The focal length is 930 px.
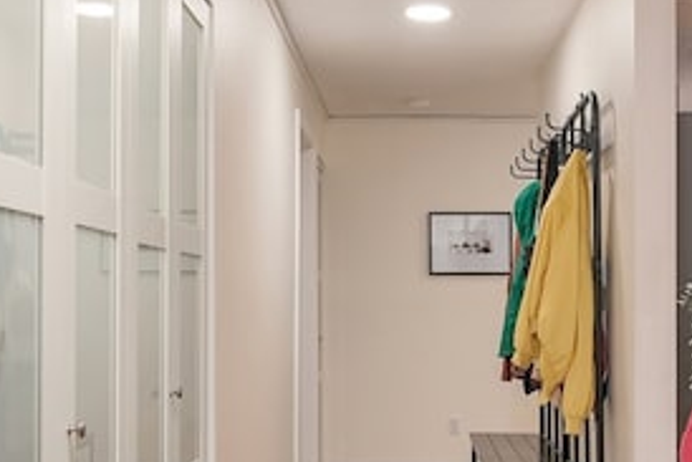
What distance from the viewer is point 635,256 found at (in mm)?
2984

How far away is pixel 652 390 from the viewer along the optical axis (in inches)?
115

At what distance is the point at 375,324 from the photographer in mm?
6300

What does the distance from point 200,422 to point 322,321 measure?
11.8 ft

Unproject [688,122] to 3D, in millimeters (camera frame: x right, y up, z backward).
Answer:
(1158, 363, -3126)

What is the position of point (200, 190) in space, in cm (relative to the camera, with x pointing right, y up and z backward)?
(-40, 11, -266)

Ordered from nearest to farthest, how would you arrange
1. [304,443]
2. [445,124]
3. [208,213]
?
[208,213]
[304,443]
[445,124]

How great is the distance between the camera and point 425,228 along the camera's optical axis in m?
6.35

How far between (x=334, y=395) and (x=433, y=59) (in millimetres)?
2460

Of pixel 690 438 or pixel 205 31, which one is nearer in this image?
pixel 690 438

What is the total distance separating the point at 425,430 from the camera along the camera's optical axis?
245 inches

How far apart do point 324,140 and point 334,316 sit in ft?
3.90

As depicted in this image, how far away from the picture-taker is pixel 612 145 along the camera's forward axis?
3330mm

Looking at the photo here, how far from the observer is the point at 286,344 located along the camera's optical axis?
427cm

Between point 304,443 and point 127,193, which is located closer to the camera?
point 127,193

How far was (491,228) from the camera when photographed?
249 inches

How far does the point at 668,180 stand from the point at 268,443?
1.88 metres

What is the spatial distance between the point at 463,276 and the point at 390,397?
0.96 metres

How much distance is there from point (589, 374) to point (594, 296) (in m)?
0.29

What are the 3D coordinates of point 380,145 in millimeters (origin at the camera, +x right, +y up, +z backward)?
(241, 570, -6421)

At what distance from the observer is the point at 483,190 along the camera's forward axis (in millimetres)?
6346

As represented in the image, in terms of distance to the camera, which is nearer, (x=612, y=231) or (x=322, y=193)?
(x=612, y=231)

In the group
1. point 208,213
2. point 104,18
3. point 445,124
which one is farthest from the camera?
point 445,124
